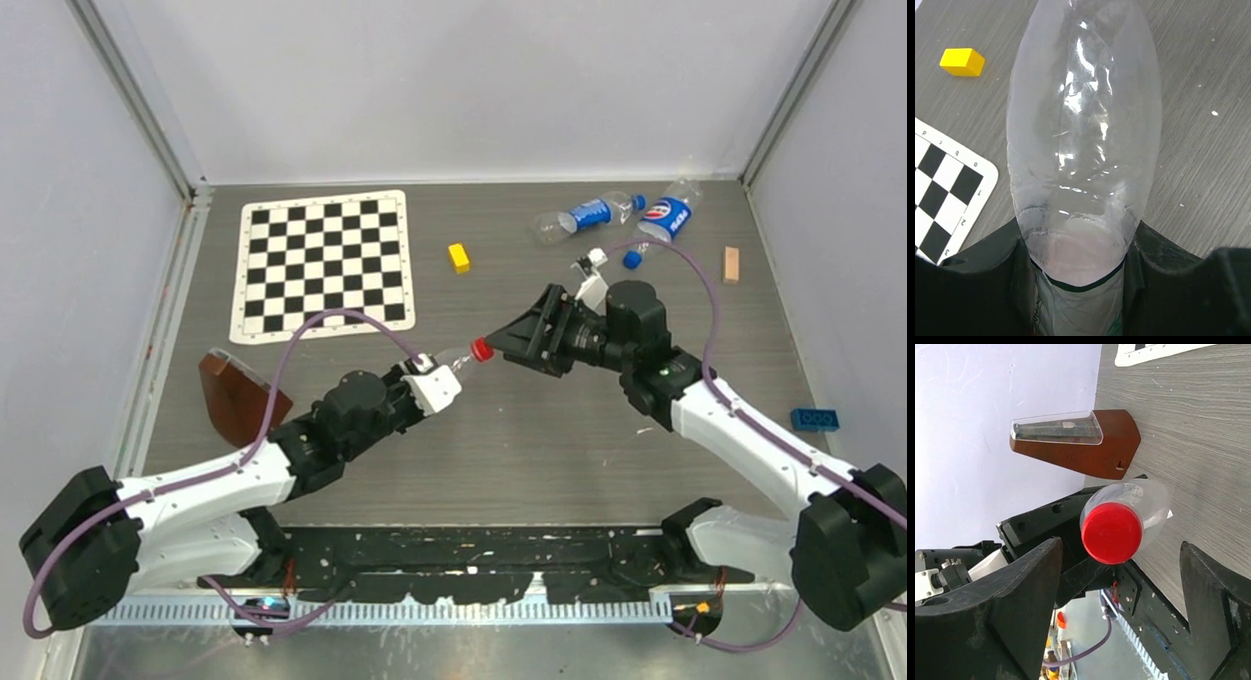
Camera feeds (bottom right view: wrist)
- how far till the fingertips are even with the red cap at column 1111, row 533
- 0.7 cm
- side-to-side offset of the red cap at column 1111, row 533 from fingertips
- left: 0.4 cm
